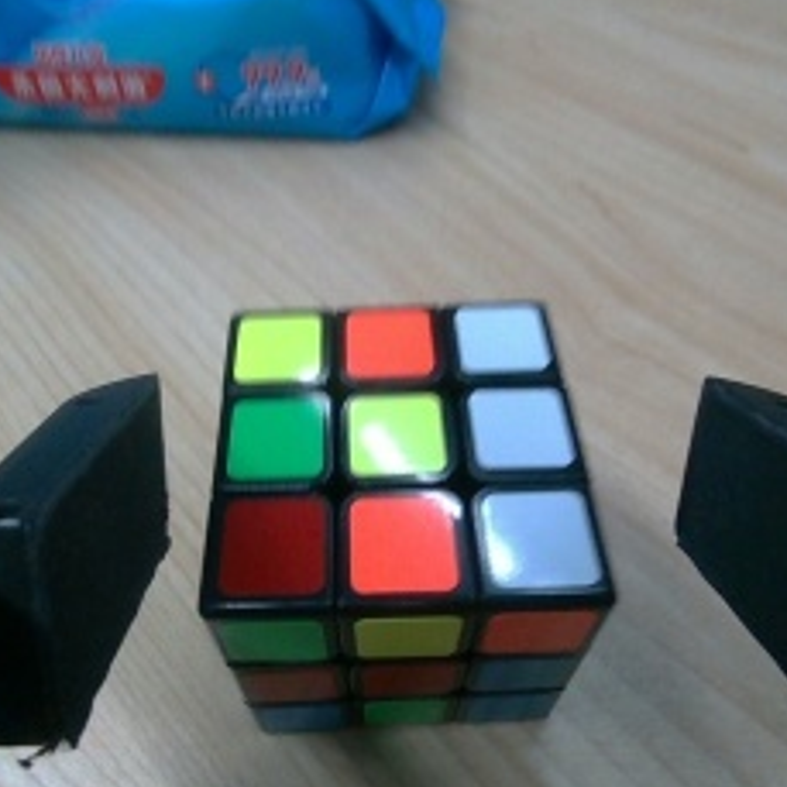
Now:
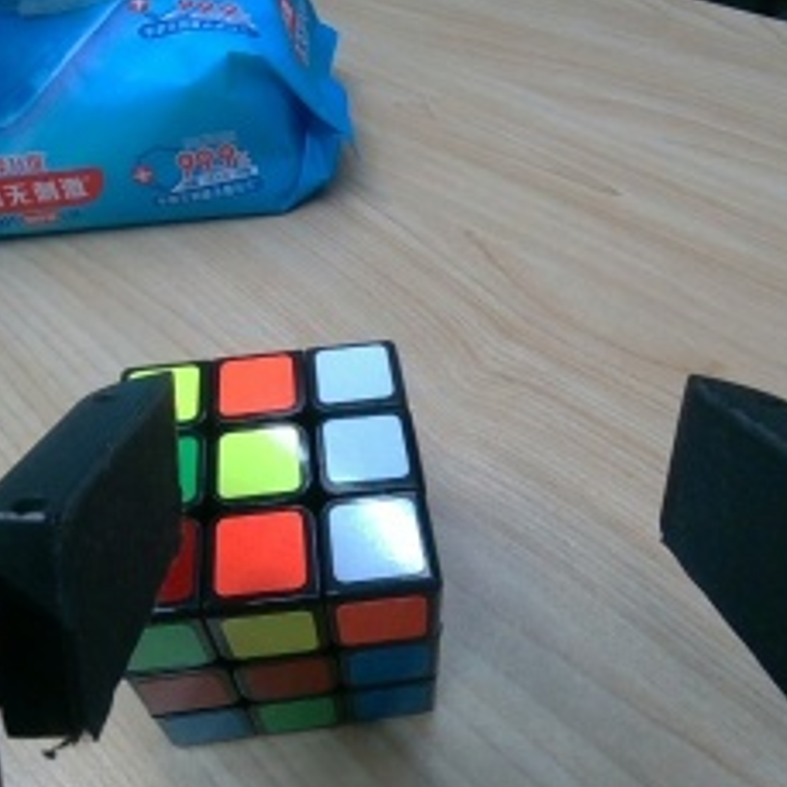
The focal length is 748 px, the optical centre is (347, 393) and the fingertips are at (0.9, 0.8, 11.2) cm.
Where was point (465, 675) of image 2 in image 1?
[584, 680]
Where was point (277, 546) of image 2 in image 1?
[421, 538]
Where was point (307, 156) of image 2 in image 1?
[383, 81]
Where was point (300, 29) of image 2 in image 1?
out of view
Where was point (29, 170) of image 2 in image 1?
[89, 61]
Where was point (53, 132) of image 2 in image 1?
[115, 24]
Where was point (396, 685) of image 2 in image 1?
[522, 693]
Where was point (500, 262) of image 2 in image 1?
[617, 219]
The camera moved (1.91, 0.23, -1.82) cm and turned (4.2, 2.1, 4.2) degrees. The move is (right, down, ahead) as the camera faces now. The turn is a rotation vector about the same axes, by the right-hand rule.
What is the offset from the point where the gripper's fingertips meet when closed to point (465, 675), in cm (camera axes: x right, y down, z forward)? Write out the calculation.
Same point in image 1: (584, 680)
Lens distortion: small
With the camera's turn undone = (584, 680) rotated by (-4.2, -2.1, -4.2) degrees = (584, 723)
Parallax in x = 584 − 465 = 119 px
Pixels from centre = 584 − 347 = 237 px
Depth = (focal length × move right − pixels from centre × move ahead) ÷ parallax = (748 × 1.91 − 237 × (-1.82)) ÷ 119 = (1428.68 − (-431.34)) ÷ 119 = 1860.02 ÷ 119 = 15.6 cm
Right of the camera = (x − centre x) × depth ÷ focal length = (465 − 347) × 15.6 ÷ 748 = 2.5 cm
Down from the camera = (y − centre y) × depth ÷ focal length = (675 − 393) × 15.6 ÷ 748 = 5.9 cm
Offset = (right, down, depth) − fingertips = (2.5, 5.9, 15.6) − (0.9, 0.8, 11.2) = (1.6, 5.1, 4.4) cm
Between the fingers? no
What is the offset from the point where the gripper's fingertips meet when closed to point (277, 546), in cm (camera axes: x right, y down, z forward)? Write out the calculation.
Same point in image 1: (421, 538)
Lens distortion: small
With the camera's turn undone = (421, 538) rotated by (-4.2, -2.1, -4.2) degrees = (407, 590)
Parallax in x = 407 − 277 = 130 px
Pixels from centre = 407 − 347 = 60 px
Depth = (focal length × move right − pixels from centre × move ahead) ÷ parallax = (748 × 1.91 − 60 × (-1.82)) ÷ 130 = (1428.68 − (-109.2)) ÷ 130 = 1537.88 ÷ 130 = 11.8 cm
Right of the camera = (x − centre x) × depth ÷ focal length = (277 − 347) × 11.8 ÷ 748 = -1.1 cm
Down from the camera = (y − centre y) × depth ÷ focal length = (546 − 393) × 11.8 ÷ 748 = 2.4 cm
Offset = (right, down, depth) − fingertips = (-1.1, 2.4, 11.8) − (0.9, 0.8, 11.2) = (-2.0, 1.6, 0.6) cm
Between the fingers? maybe
